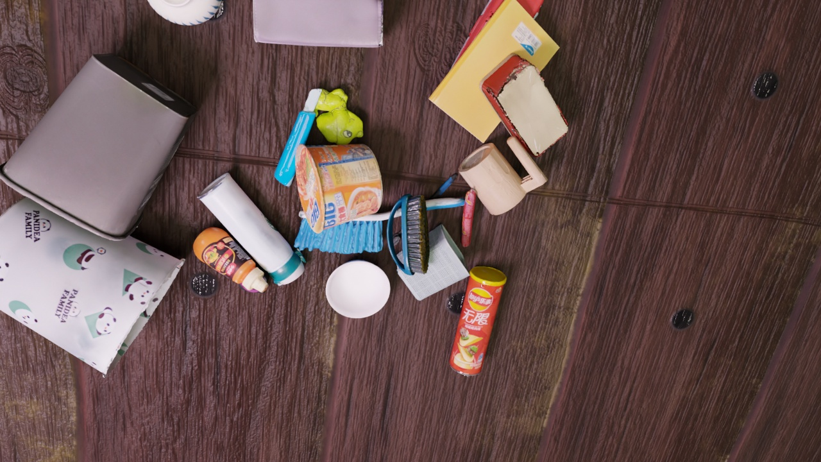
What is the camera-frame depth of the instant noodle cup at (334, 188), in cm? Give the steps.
Edge pixels: (319, 145), (319, 233)
Real size parallel to the image plane ≈ 14.9 cm
Size in the image = 233 - 145 = 88 px
Focal length ≈ 590 px
Depth = focal length · real size / size in the image = 590 · 14.9 / 88 = 99.9 cm
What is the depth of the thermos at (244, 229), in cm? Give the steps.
Edge pixels: (211, 183), (297, 278)
Real size parallel to the image plane ≈ 23.1 cm
Size in the image = √((297 - 211)² + (278 - 183)²) = 128 px
Depth = focal length · real size / size in the image = 590 · 23.1 / 128 = 106.5 cm
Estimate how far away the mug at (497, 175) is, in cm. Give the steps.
Edge pixels: (476, 148), (519, 203)
Real size parallel to the image plane ≈ 12.3 cm
Size in the image = √((519 - 476)² + (203 - 148)²) = 70 px
Depth = focal length · real size / size in the image = 590 · 12.3 / 70 = 103.7 cm
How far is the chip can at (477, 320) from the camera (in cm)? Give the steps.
Edge pixels: (490, 266), (460, 373)
Real size parallel to the image plane ≈ 22.1 cm
Size in the image = √((490 - 460)² + (373 - 266)²) = 111 px
Depth = focal length · real size / size in the image = 590 · 22.1 / 111 = 117.5 cm
